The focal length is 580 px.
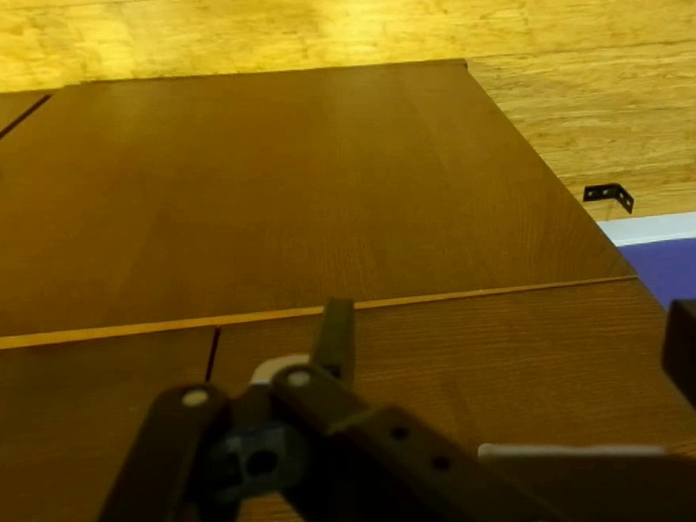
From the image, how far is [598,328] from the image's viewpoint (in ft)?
1.389

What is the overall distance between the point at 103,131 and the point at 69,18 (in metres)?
0.321

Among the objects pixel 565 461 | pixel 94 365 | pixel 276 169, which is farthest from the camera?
pixel 276 169

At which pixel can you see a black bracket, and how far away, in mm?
(608, 194), 1339 mm

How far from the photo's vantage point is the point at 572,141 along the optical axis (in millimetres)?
1255

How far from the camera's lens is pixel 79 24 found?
105.2cm

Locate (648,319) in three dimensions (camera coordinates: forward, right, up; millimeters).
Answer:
(426, 230, -45)

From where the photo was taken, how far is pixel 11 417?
40.8cm

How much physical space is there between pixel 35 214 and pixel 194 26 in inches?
21.91

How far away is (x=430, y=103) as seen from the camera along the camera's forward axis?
2.951 feet

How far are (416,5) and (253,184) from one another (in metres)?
0.596

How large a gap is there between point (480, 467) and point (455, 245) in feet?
1.526

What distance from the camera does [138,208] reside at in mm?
647

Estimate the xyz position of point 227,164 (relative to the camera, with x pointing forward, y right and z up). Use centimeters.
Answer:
(73.6, -14.8, 11.9)

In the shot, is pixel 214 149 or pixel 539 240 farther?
pixel 214 149

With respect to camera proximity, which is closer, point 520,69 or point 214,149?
point 214,149

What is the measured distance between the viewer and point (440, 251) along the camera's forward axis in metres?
0.533

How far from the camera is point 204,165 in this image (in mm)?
740
